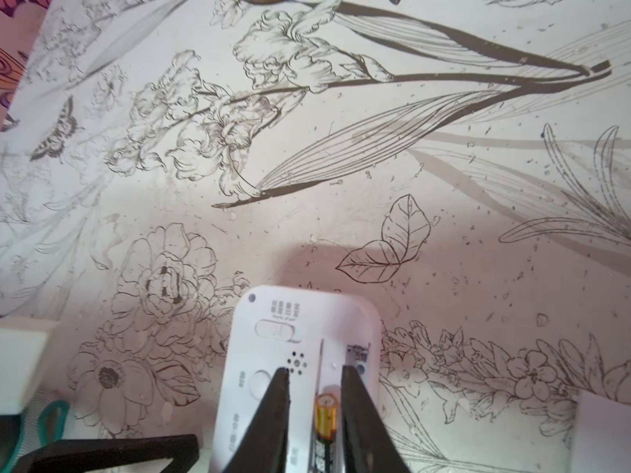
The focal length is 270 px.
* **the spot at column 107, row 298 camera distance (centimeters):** 23.9
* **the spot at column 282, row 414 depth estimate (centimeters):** 7.5
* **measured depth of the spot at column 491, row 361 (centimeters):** 14.4
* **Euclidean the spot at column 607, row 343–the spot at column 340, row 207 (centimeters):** 15.3
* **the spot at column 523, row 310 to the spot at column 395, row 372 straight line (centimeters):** 7.6
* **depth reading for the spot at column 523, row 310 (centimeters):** 14.4
